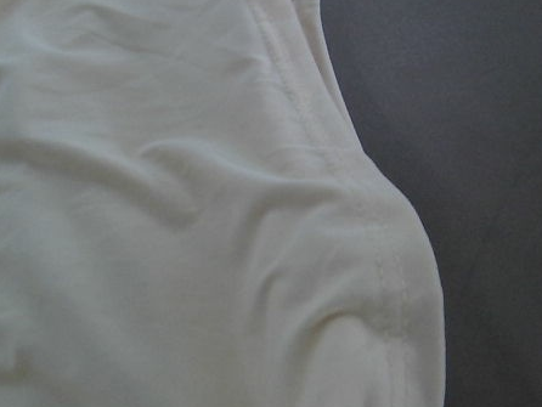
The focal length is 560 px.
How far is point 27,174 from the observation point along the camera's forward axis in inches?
11.02

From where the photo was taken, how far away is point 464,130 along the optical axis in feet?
0.832

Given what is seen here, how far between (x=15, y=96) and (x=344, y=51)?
17.6cm

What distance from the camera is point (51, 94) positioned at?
0.974ft

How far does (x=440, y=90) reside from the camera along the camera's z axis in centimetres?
26.3

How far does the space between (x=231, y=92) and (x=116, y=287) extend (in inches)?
4.06

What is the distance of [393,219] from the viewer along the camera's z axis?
0.695 ft

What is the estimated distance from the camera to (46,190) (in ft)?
0.897

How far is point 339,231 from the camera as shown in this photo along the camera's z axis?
21.1 cm

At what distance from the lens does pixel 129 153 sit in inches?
10.62

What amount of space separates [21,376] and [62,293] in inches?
1.60

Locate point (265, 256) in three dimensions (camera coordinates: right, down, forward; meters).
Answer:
(-0.002, 0.021, 0.221)

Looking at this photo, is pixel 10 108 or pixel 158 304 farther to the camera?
pixel 10 108

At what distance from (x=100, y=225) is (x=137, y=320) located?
0.051m

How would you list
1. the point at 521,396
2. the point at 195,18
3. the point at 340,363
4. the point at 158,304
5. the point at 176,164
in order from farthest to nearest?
the point at 195,18
the point at 176,164
the point at 158,304
the point at 521,396
the point at 340,363

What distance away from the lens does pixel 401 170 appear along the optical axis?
0.828 feet

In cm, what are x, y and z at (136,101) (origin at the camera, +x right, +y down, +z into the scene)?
(-6.8, -5.2, 28.5)

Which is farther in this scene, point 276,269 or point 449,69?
point 449,69

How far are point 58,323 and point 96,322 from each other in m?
0.019

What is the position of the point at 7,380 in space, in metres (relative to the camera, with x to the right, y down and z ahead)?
(-0.118, 0.079, 0.245)

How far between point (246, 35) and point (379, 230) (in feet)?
0.404

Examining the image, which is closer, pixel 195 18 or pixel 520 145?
pixel 520 145

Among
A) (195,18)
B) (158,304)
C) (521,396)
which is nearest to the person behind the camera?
(521,396)
